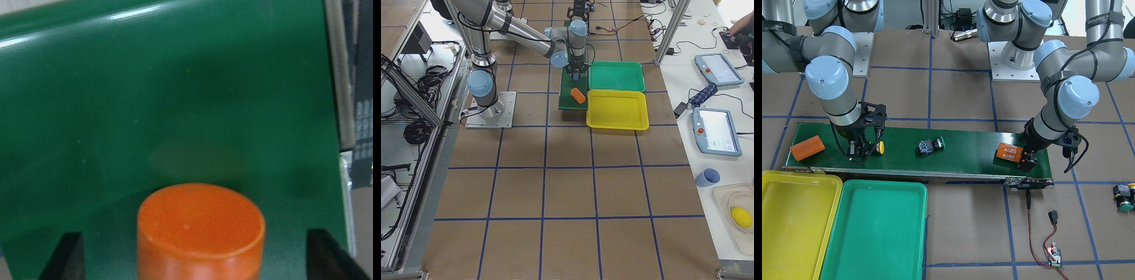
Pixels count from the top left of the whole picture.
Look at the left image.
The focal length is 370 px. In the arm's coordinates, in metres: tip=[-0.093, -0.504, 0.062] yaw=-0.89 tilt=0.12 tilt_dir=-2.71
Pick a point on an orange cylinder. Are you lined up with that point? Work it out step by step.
Orange cylinder: at (201, 241)
Going straight down, the gripper lands at: (191, 239)
Offset right in the picture ~ 0.002 m
Offset up in the picture ~ 0.017 m
Picture right, in the arm's axes = (cos(yaw), sin(yaw)) = (cos(-0.89), sin(-0.89)) = (0.629, -0.777)
Picture up, in the arm's axes = (-sin(yaw), cos(yaw)) = (0.777, 0.629)
Move = offset right * picture right + offset up * picture up = 0.002 * (0.629, -0.777) + 0.017 * (0.777, 0.629) = (0.014, 0.009) m
Goal = tip + move = (-0.093, -0.504) + (0.014, 0.009) = (-0.079, -0.495) m
Length of the move = sqrt(0.014**2 + 0.009**2) = 0.017 m
Lined up (within 0.02 m)? 0.017 < 0.02, so yes
